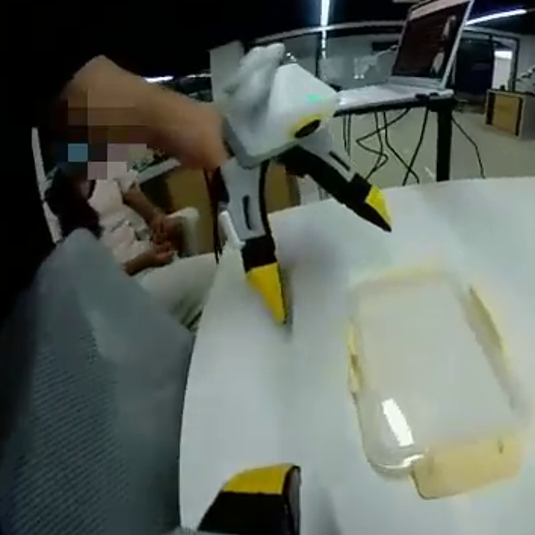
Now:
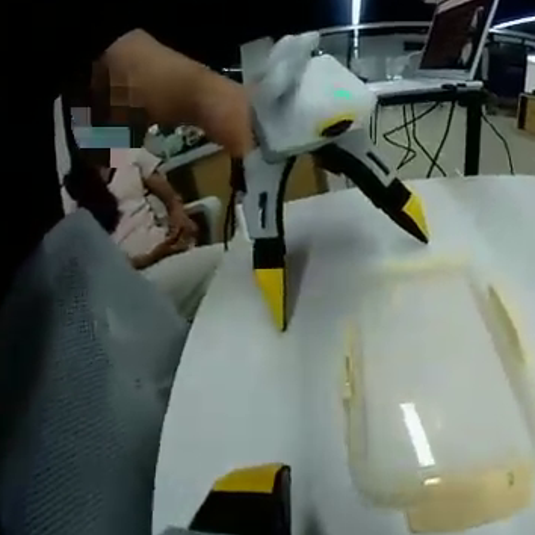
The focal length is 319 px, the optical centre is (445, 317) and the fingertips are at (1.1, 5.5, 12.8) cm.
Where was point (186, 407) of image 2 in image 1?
[200, 410]
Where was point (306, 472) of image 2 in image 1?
[317, 463]
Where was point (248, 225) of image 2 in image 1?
[236, 229]
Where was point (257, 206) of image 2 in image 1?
[241, 209]
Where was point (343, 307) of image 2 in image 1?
[342, 311]
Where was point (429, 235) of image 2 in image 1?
[393, 224]
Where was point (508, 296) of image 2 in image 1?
[487, 295]
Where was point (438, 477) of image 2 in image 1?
[438, 449]
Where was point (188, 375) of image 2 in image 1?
[198, 381]
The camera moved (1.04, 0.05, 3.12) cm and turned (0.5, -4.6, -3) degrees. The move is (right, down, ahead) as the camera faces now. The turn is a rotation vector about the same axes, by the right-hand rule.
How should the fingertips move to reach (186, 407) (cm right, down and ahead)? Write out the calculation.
Match in image 1: (200, 410)
Lens distortion: too large to triangulate
Depth by eye ~ 16.3 cm
Right of the camera ~ -18.3 cm
Down from the camera ~ 6.3 cm
From the fingertips = (right, down, depth) - fingertips = (-18.3, 6.3, 16.3) - (1.1, 5.5, 12.8) = (-19.4, 0.8, 3.5) cm
Between the fingers? no
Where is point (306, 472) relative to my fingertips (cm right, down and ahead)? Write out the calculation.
Match in image 1: (317, 463)
Lens distortion: too large to triangulate
Depth by eye ~ 14.6 cm
Right of the camera ~ -7.5 cm
Down from the camera ~ 8.4 cm
From the fingertips = (right, down, depth) - fingertips = (-7.5, 8.4, 14.6) - (1.1, 5.5, 12.8) = (-8.6, 2.9, 1.8) cm
Between the fingers? no
